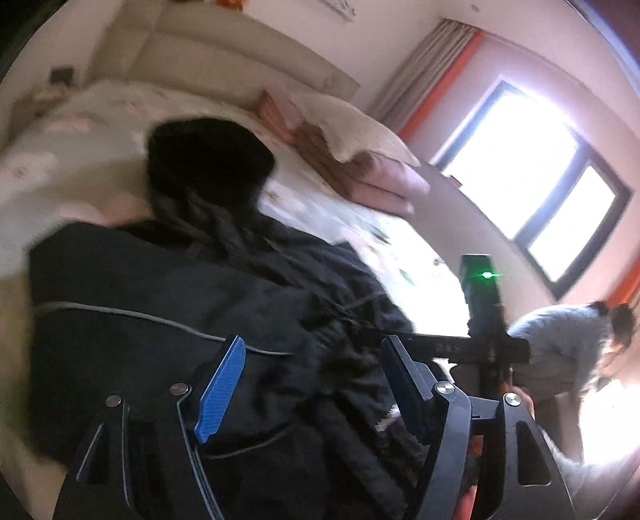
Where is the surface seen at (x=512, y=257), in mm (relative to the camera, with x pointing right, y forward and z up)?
(1450, 1389, 104)

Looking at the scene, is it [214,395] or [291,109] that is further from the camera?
[291,109]

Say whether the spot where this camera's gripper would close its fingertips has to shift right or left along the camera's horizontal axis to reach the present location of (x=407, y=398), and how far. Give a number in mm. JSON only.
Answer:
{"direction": "right", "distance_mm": 34}

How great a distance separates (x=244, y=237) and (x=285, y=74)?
157.0 cm

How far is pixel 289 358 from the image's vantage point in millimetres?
248

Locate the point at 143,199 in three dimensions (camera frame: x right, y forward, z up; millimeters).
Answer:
(-271, 306, 113)

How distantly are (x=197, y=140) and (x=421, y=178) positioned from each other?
3.805 feet

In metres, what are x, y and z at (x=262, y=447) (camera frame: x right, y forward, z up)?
(-0.044, 0.165, -0.147)

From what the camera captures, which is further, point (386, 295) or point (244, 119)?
point (244, 119)

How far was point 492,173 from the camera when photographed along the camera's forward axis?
1498mm

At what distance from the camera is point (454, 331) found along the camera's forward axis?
0.62 m

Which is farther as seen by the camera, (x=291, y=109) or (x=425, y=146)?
(x=425, y=146)

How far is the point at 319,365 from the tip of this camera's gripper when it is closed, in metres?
0.15

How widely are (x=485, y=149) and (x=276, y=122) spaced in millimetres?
1665

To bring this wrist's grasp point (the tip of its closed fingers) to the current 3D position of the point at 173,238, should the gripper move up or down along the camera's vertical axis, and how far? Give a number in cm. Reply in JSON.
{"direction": "up", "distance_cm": 7.5}

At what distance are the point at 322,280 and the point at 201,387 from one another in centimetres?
29.9

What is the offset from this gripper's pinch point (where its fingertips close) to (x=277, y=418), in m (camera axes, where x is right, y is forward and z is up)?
(-0.035, 0.062, -0.097)

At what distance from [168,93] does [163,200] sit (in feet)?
3.71

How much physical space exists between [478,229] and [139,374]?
2.02 m

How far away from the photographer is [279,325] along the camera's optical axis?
26.6 cm

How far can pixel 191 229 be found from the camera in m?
0.28

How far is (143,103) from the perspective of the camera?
0.59 meters

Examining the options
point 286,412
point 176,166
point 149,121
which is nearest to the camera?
point 286,412

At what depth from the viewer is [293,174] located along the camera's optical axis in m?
0.78

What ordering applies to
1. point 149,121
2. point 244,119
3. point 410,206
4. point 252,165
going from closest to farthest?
1. point 252,165
2. point 149,121
3. point 244,119
4. point 410,206

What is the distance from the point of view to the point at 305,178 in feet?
2.71

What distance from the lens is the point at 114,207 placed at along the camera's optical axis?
0.852 feet
